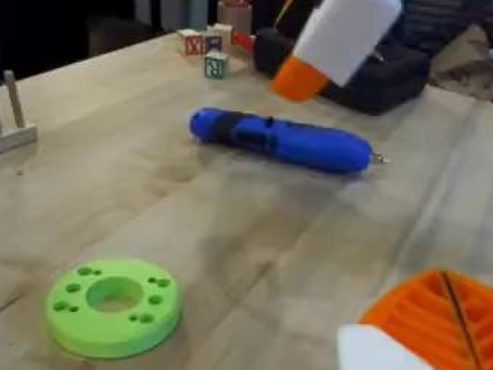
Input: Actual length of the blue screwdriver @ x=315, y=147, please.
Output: around 9.1in
